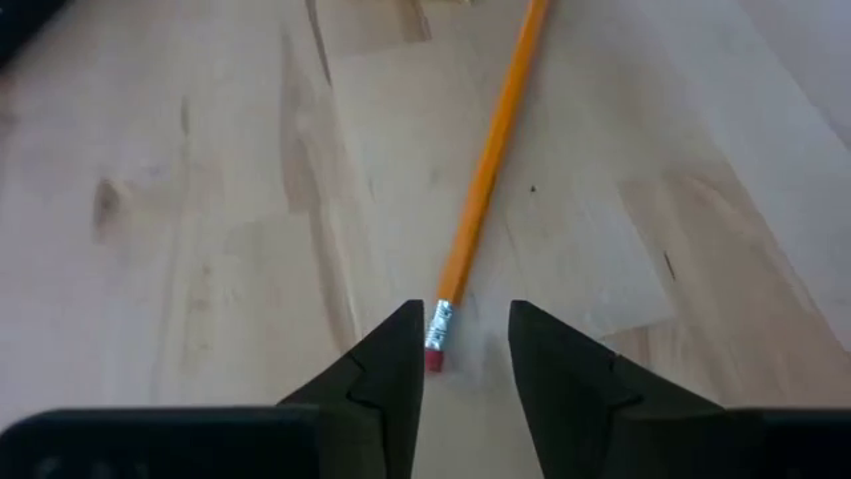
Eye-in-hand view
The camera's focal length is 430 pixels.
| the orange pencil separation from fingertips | 0.029 meters. |
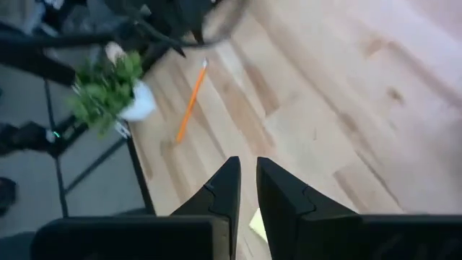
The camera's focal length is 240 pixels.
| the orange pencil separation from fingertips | 0.383 meters. |
